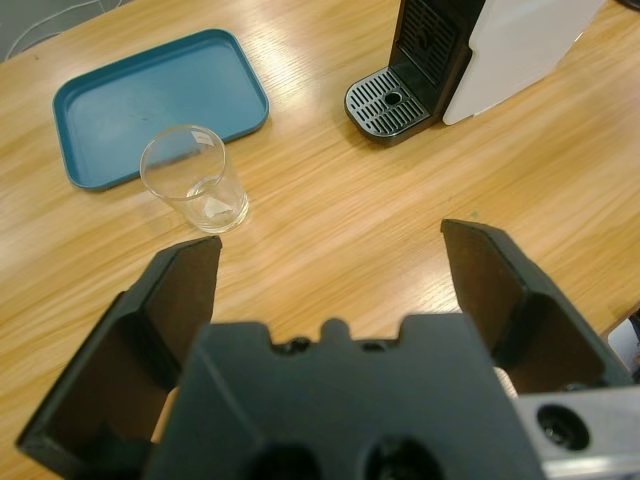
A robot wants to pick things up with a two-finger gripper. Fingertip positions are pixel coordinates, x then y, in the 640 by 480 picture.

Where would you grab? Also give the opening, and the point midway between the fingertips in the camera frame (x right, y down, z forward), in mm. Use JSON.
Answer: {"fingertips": [[147, 199], [230, 144]], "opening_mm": 90, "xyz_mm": [-126, -82, 275]}

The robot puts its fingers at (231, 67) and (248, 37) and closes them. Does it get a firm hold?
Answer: No

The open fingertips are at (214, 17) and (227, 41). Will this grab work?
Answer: No

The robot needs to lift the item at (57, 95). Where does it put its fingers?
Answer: [[115, 57], [126, 82]]

